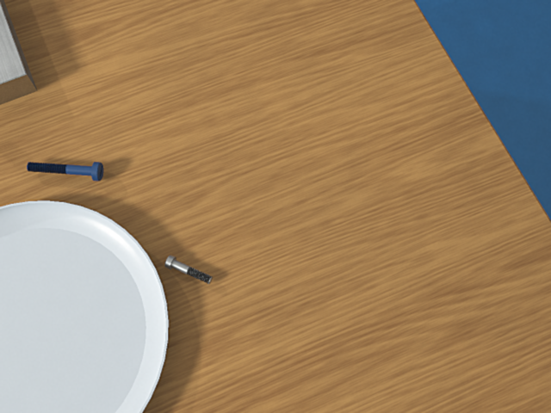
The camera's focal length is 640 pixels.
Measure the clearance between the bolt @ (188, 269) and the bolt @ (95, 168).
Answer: 2.5in
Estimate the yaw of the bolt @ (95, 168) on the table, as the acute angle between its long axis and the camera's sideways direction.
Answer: 4 deg
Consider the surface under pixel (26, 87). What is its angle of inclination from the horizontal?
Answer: 90 deg
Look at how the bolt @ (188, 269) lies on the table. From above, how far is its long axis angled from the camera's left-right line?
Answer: 25 deg
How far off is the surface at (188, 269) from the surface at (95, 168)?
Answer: 3.2in
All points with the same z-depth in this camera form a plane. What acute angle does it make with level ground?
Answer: 22 deg
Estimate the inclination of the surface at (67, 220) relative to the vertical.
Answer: 65 deg
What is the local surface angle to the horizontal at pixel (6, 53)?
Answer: 0 deg
